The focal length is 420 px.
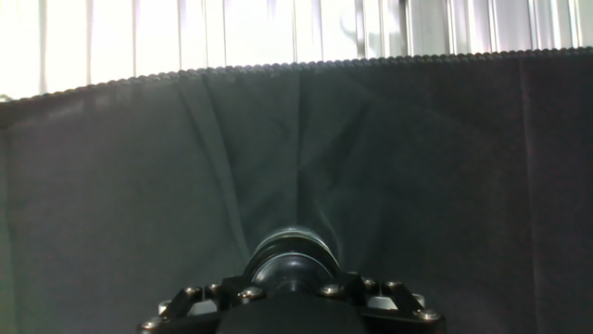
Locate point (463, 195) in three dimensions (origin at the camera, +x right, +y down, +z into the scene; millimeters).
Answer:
(145, 28, 371)

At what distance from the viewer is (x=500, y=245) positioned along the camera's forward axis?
1.213ft

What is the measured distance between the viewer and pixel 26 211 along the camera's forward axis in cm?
34.6

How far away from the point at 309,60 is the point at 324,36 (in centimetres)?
2.6

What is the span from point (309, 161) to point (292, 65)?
0.284ft

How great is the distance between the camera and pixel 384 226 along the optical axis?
0.365m

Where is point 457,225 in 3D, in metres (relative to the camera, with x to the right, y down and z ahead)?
(0.139, 0.055, 0.369)

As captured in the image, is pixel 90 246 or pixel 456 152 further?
pixel 456 152

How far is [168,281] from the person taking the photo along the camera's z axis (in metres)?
0.351

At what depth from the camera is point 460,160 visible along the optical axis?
0.373 metres

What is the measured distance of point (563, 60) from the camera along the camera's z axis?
385 mm

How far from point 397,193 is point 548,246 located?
0.467 ft

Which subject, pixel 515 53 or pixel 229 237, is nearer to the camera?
pixel 229 237

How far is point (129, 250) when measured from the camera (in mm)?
350

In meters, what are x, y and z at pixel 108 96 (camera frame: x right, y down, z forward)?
(-0.161, -0.056, 0.356)

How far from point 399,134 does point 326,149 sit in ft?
0.220

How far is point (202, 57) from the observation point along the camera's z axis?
366 millimetres

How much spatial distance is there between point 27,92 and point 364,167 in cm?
29.3

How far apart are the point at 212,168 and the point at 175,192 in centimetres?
3.7

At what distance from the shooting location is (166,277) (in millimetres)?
351

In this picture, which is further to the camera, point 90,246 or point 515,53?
point 515,53
